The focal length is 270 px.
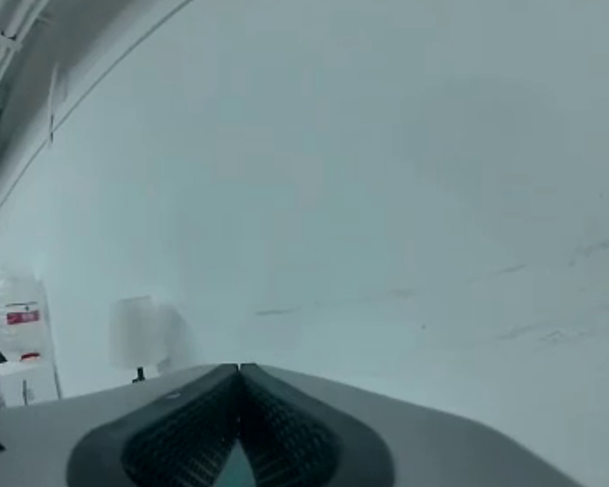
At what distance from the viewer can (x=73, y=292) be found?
88.0 cm

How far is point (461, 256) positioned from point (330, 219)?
24.7cm

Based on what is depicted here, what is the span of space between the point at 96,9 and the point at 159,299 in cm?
199.9

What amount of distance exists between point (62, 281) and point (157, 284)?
73.5 cm

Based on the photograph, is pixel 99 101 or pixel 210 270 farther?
pixel 99 101

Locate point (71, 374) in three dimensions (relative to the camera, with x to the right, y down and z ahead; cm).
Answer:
(-105.3, 65.1, 88.5)

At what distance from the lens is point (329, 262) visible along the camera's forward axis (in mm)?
531

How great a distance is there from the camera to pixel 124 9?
0.924 metres

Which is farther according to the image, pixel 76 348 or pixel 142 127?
pixel 76 348

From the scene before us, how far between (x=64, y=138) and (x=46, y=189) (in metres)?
0.324

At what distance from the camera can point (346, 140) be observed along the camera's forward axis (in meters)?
0.530

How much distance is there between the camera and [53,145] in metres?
1.052

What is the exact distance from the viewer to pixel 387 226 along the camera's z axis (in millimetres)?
499

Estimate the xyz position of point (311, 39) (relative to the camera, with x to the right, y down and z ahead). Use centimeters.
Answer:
(3.8, -49.4, 56.0)

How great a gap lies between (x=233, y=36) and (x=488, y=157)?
0.723 meters

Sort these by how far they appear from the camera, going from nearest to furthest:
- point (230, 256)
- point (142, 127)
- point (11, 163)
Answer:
point (230, 256)
point (142, 127)
point (11, 163)

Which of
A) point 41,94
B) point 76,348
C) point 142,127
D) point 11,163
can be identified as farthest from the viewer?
point 11,163

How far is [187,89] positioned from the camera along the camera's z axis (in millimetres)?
687

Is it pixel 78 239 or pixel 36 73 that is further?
pixel 36 73

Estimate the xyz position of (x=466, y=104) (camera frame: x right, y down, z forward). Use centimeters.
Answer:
(31.9, -25.4, 45.4)

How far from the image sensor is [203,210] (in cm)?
64.2

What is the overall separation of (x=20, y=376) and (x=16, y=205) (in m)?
1.370

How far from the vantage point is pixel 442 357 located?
1.479 feet
